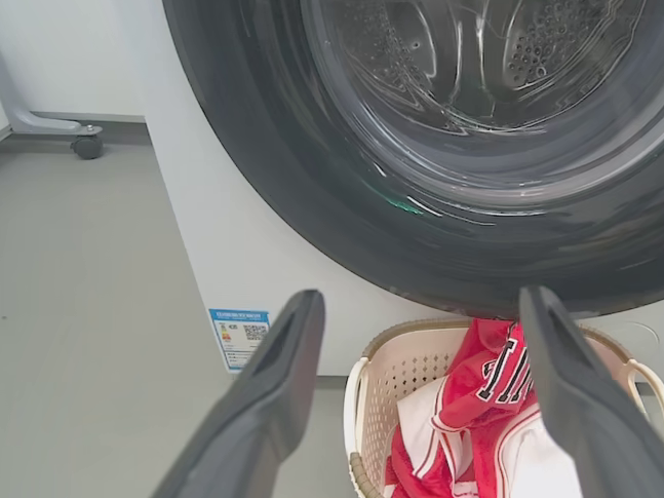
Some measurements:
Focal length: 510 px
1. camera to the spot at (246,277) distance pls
55.4 cm
